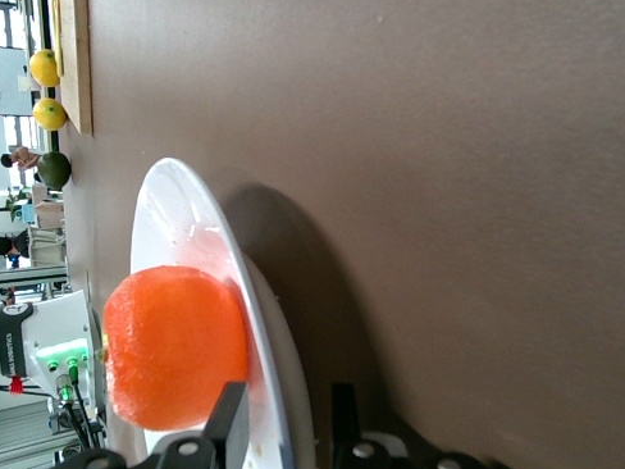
- depth at the spot at (503, 36): 10 cm.
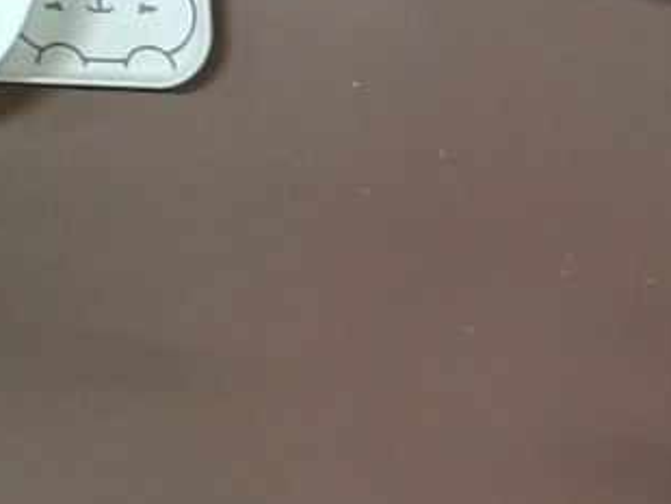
- depth at the spot at (516, 20): 49 cm.
